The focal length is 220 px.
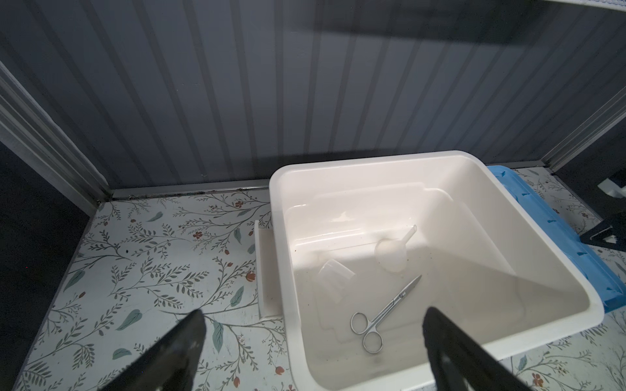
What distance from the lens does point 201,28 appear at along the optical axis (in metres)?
0.296

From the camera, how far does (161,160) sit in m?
0.440

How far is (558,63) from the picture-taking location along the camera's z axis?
1.422 feet

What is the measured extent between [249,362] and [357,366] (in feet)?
0.498

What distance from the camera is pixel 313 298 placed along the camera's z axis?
359mm

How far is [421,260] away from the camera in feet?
1.368

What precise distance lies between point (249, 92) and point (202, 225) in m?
0.246

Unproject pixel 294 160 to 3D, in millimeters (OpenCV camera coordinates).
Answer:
(-42, -76, 504)

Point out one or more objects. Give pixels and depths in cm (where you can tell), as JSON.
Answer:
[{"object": "thin silver scissors", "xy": [386, 313], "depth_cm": 35.5}, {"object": "small clear dish", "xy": [335, 282]}, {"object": "clear funnel", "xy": [393, 251]}]

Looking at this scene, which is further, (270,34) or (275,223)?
(270,34)

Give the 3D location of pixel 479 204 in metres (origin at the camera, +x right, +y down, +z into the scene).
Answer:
(0.253, 0.013, 0.335)

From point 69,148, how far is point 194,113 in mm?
224

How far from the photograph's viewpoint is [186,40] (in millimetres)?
303

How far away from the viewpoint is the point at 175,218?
0.420 metres

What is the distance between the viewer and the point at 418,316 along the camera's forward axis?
1.180 feet

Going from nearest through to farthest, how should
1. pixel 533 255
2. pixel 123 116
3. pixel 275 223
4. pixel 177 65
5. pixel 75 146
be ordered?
pixel 275 223
pixel 533 255
pixel 177 65
pixel 123 116
pixel 75 146

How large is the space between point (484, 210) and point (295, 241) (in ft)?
0.995

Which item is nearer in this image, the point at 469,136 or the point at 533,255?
the point at 533,255
